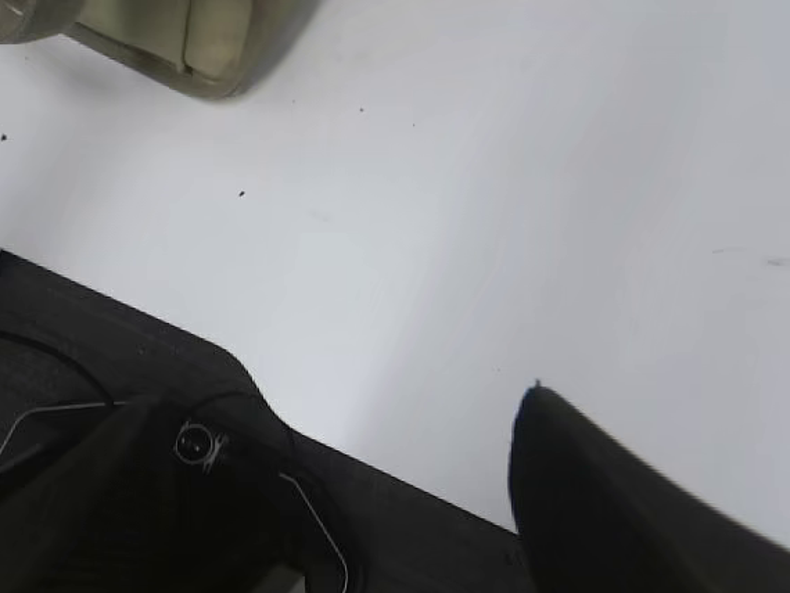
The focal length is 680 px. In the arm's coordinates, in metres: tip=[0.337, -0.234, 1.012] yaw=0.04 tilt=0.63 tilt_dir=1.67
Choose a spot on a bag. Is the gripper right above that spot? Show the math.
Bag: at (180, 40)
Going straight down, the gripper lands at: (355, 449)
Error right in the picture ≈ -0.095 m
Error up in the picture ≈ 0.227 m
Picture right, in the arm's axes = (cos(yaw), sin(yaw)) = (cos(0.04), sin(0.04)) = (0.999, 0.040)
Picture up, in the arm's axes = (-sin(yaw), cos(yaw)) = (-0.040, 0.999)
Move = error right * picture right + error up * picture up = -0.095 * (0.999, 0.040) + 0.227 * (-0.040, 0.999) = (-0.104, 0.223) m
Target = tip + move = (0.337, -0.234) + (-0.104, 0.223) = (0.233, -0.011) m
Distance to move = sqrt((-0.104)^2 + 0.223^2) = 0.246 m
Lined up (within 0.02 m)? 0.246 >= 0.02, so no
